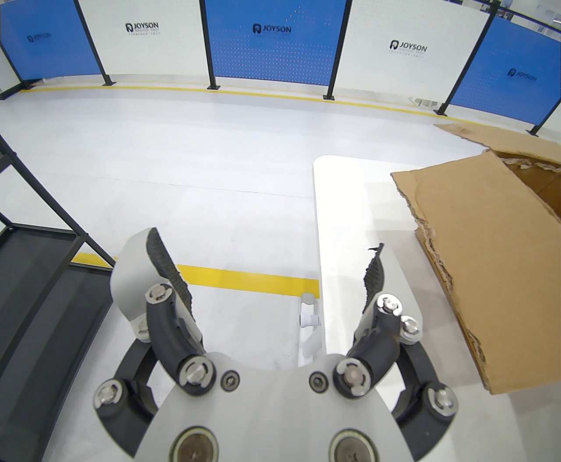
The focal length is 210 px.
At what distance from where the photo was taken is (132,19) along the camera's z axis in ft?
6.434

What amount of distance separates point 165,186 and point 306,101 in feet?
6.092

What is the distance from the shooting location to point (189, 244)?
112.4 cm

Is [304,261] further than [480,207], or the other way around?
[304,261]

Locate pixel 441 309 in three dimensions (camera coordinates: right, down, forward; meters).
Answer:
(0.229, 0.100, 0.273)

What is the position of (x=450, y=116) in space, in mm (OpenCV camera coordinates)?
(2174, -1456, 2405)

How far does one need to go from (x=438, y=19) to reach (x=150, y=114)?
2.933m

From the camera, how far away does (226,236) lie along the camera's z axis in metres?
1.167

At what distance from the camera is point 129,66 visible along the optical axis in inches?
90.31

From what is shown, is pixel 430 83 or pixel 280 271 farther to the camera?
pixel 430 83

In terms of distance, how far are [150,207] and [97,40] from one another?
8.171 feet

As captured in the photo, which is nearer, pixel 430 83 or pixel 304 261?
pixel 304 261

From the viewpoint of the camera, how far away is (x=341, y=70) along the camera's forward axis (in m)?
2.209

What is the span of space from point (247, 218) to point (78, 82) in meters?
3.144

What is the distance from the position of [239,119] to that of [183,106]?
635 millimetres

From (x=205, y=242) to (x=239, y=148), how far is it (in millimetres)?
925

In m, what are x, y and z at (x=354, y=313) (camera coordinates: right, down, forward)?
(0.105, 0.099, 0.265)

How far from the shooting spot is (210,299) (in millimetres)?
954

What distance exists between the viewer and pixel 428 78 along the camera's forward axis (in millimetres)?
2167

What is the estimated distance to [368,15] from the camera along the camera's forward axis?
72.24 inches

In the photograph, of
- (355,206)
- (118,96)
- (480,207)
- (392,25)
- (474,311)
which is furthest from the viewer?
(118,96)

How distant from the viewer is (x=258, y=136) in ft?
5.918

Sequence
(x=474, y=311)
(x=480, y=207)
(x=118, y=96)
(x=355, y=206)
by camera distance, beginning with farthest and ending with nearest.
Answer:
1. (x=118, y=96)
2. (x=355, y=206)
3. (x=480, y=207)
4. (x=474, y=311)
